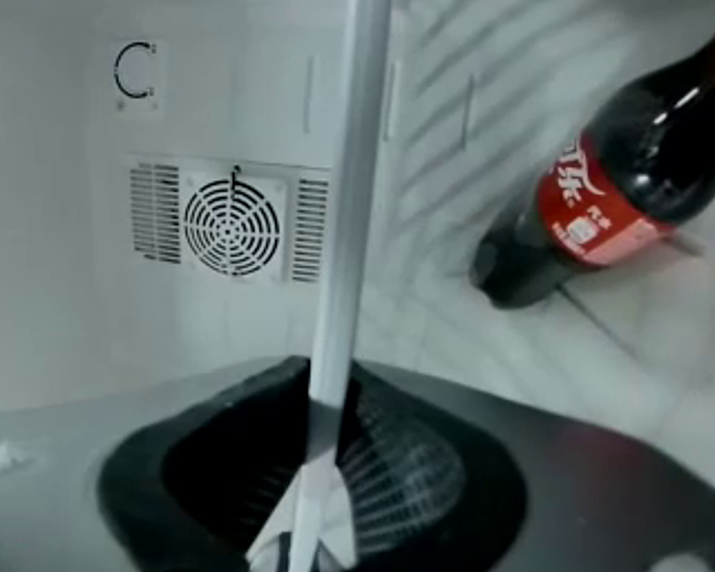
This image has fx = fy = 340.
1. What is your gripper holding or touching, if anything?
Unclear; maybe a long pale rod
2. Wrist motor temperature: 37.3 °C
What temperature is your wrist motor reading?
37.3 °C
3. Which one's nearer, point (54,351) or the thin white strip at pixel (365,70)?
The thin white strip at pixel (365,70) is closer to the camera.
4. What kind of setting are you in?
A pale-walled space with a vented panel
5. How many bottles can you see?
One
